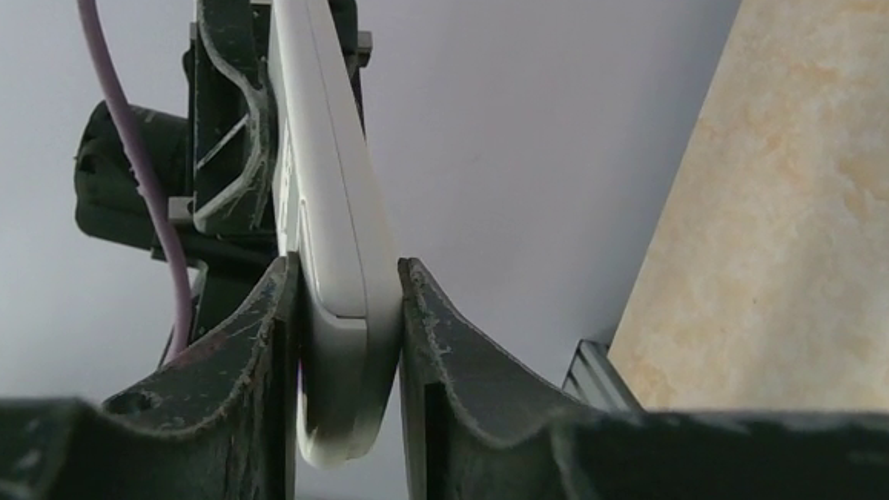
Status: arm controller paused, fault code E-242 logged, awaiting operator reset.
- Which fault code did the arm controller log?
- The arm controller logged fault code E-242.
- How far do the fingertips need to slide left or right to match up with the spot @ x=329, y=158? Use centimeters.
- Left by 0.5cm
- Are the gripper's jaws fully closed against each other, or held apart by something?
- The jaws are held partly open by a white object between them.
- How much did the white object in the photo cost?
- Can't tell from the photo.
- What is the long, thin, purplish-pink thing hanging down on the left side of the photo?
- It looks like a cable.
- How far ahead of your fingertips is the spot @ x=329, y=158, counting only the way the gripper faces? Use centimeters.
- Approx. 1.2cm
